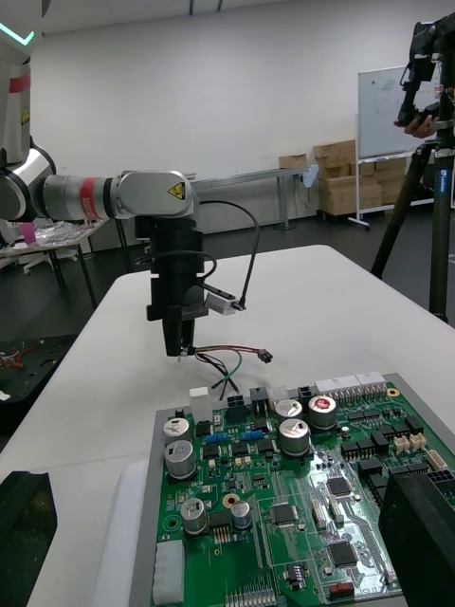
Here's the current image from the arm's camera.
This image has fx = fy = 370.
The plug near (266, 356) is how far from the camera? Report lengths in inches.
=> 23.3 inches.
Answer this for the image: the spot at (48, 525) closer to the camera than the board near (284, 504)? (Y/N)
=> Y.
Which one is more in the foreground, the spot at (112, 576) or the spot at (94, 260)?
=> The spot at (112, 576).
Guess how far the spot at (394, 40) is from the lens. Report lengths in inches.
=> 185.7 inches.
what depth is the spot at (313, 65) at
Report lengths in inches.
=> 187.1 inches.
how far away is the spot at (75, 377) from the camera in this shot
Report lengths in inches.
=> 25.7 inches.
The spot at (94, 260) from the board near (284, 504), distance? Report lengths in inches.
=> 202.8 inches.
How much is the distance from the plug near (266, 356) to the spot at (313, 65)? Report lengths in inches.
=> 210.1 inches.
